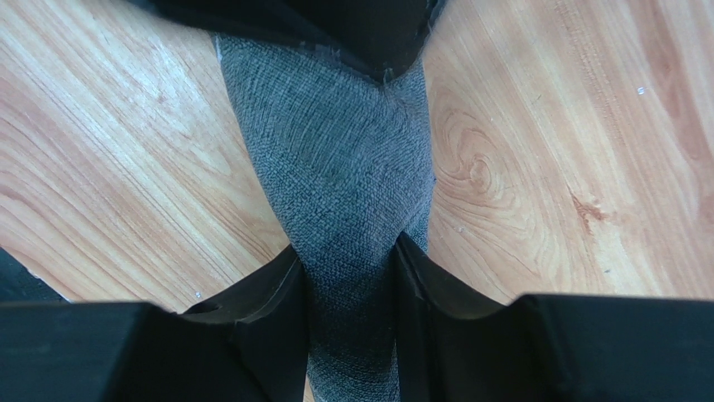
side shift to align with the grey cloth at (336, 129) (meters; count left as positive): 0.004
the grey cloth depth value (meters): 0.107
